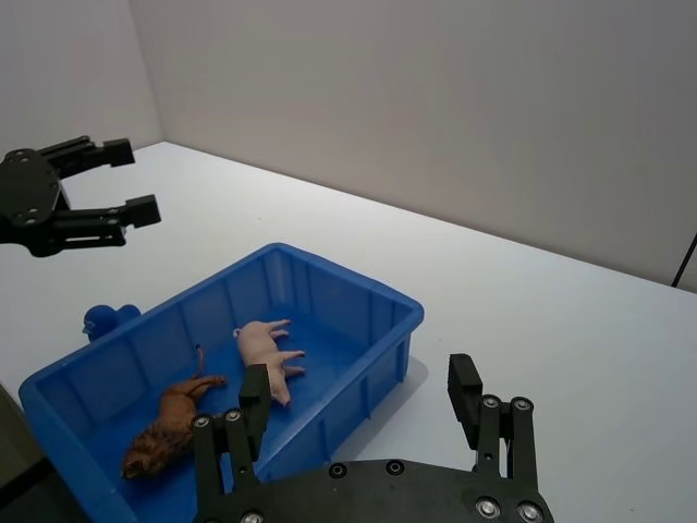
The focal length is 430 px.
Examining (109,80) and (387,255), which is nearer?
(387,255)

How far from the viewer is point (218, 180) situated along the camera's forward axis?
0.741 metres

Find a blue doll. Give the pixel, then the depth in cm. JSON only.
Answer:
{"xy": [102, 320], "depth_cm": 38.7}

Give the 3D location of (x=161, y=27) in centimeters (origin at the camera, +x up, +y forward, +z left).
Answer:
(43.0, 78.0, 33.9)

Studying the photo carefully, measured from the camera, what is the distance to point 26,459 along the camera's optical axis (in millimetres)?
921

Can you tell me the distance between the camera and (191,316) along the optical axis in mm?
369

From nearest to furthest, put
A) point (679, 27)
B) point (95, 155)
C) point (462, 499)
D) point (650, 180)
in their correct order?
1. point (462, 499)
2. point (95, 155)
3. point (679, 27)
4. point (650, 180)

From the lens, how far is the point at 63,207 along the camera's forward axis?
26.9cm

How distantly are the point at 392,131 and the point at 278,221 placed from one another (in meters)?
0.205

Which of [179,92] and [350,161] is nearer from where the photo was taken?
[350,161]

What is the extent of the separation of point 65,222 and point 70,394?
13.1 cm

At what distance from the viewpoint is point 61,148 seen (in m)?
0.301

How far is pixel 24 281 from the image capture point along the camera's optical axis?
512 mm

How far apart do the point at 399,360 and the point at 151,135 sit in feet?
2.662

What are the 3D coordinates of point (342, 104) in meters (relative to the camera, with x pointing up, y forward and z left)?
(0.230, 0.623, 0.006)

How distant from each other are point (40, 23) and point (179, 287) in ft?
1.857

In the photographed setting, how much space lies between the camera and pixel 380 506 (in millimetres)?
102

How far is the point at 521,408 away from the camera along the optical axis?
146mm
